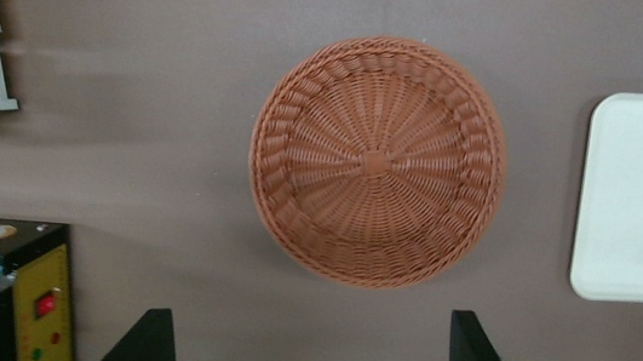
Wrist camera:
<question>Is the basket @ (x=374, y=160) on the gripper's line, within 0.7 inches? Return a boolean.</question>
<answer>false</answer>
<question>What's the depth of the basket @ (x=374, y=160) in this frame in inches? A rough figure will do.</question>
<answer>23 inches</answer>
